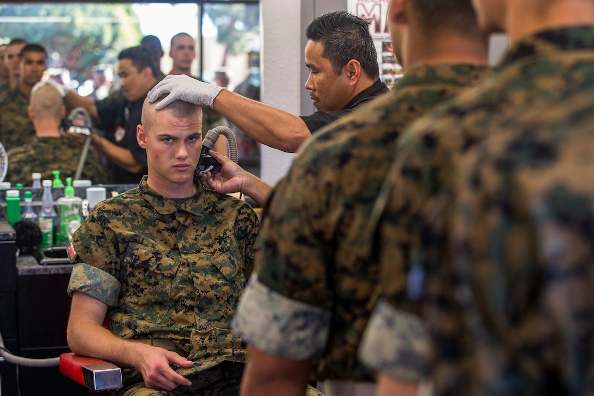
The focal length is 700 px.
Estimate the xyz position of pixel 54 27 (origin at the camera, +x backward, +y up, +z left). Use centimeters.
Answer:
(-427, 105, 149)

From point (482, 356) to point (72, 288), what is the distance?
179cm

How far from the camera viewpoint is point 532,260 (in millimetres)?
637

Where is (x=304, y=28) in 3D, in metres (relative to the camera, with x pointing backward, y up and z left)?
(-3.62, 0.88, -0.04)

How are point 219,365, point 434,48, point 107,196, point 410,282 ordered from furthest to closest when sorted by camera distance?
point 107,196
point 219,365
point 434,48
point 410,282

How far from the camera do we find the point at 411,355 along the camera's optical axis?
33.3 inches

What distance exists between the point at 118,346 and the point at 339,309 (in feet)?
3.99

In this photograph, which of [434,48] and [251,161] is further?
[251,161]

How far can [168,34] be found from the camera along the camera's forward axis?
4234 mm

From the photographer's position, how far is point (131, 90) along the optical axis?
398cm

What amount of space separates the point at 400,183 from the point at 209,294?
62.1 inches

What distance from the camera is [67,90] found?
4020mm

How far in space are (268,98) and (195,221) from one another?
1.40 metres

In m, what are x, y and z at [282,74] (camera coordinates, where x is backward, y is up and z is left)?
(-3.66, 0.65, 0.08)

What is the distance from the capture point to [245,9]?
14.3ft

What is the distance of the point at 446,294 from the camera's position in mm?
705

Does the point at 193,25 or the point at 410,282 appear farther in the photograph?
the point at 193,25

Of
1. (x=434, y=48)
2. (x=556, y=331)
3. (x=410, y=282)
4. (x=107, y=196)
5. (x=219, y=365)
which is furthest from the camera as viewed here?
(x=107, y=196)

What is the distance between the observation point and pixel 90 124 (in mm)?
3930

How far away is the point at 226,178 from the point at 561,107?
6.22ft

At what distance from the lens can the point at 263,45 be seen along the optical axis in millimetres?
3693

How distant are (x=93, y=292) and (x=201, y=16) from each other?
8.43ft

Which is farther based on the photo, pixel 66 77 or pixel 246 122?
pixel 66 77
